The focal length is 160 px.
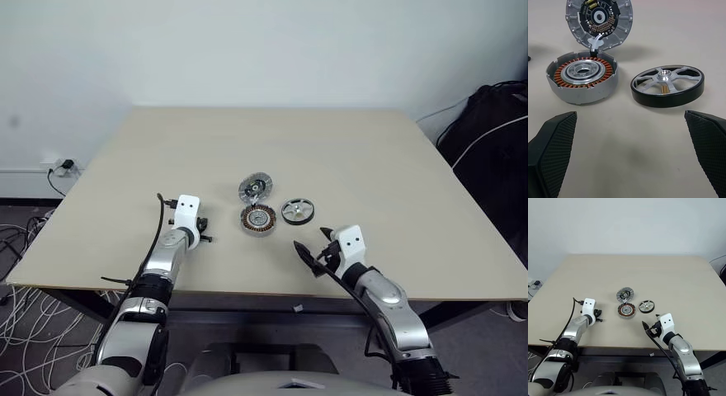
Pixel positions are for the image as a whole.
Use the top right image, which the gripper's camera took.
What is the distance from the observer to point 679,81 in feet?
0.668

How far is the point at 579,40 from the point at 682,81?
0.154 metres

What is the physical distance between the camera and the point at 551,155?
0.063m

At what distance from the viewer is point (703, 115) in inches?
3.46

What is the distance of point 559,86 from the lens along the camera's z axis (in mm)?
181

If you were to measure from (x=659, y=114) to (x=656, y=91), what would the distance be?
0.035 metres

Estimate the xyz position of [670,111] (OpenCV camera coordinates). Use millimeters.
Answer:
(48, 14, 183)

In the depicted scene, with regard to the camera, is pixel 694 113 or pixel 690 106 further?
pixel 690 106

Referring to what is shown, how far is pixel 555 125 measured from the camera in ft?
0.233

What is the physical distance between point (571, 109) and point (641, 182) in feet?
0.384

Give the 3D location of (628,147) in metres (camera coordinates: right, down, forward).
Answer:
(0.001, 0.044, 0.145)

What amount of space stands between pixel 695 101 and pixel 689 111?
0.102 m

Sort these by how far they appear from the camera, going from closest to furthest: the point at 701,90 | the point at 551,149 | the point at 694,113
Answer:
the point at 551,149, the point at 694,113, the point at 701,90

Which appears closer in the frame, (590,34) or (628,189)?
(628,189)

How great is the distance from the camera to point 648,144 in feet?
0.485

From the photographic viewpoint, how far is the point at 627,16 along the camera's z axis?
0.212 metres

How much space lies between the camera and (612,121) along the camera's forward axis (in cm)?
17.4

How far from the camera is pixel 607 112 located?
7.28 inches

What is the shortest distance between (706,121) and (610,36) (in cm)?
18.6

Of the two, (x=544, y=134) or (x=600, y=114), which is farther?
(x=600, y=114)

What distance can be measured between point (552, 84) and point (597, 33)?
9.9cm

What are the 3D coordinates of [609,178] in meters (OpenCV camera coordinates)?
(-0.013, 0.059, 0.117)

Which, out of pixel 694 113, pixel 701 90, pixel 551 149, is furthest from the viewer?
pixel 701 90
